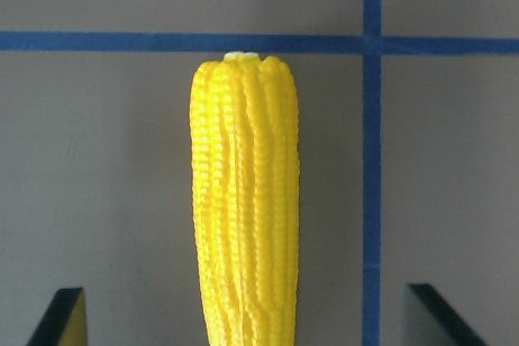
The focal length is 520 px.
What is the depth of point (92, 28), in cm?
26.5
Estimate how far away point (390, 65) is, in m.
0.277
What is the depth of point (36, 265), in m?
0.266
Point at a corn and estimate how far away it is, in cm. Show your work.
Position in the image: (243, 106)
Opposite edges: (193, 216), (297, 214)
Apparent size = √((297 − 193)² + (216 − 214)²) = 104 px
Real size ≈ 4.8 cm
Distance from the camera = focal length × real size ÷ apparent size = 520 × 4.8 ÷ 104 = 24.0 cm
